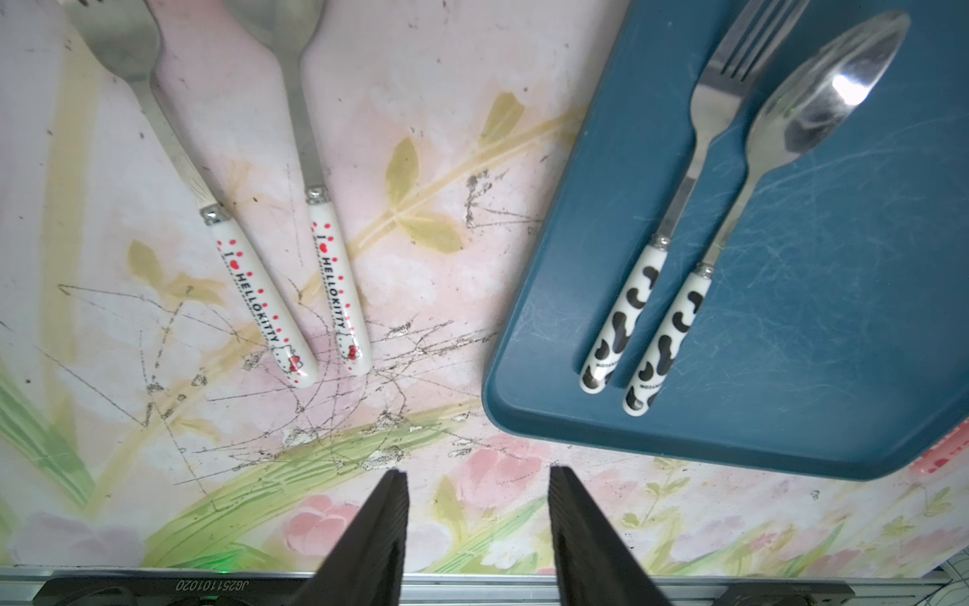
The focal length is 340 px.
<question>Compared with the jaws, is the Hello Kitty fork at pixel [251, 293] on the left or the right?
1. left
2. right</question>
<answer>1</answer>
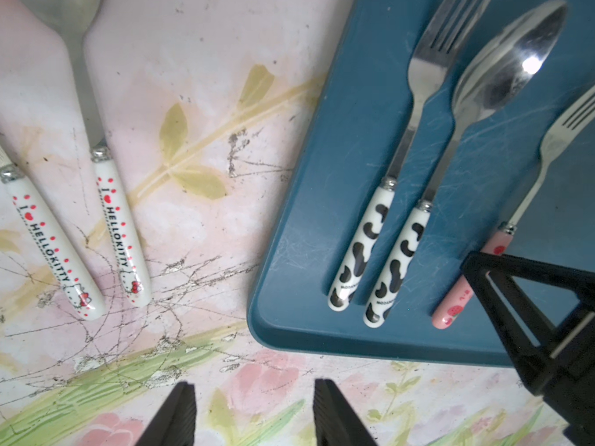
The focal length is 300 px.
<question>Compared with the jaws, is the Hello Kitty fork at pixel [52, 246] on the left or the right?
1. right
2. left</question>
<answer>2</answer>
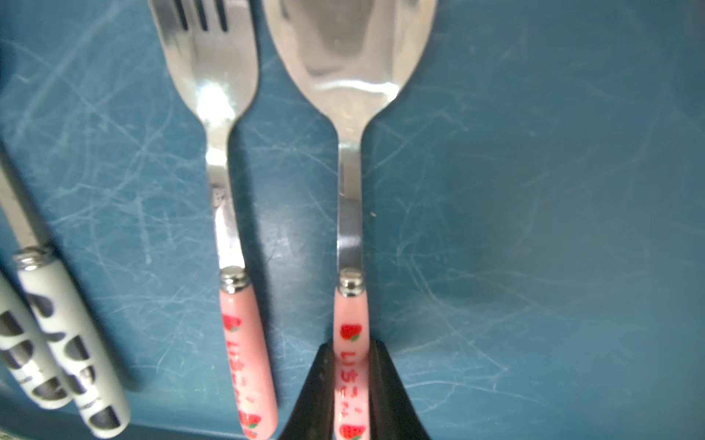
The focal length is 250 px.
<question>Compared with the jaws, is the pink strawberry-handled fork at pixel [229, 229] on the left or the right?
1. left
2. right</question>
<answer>1</answer>
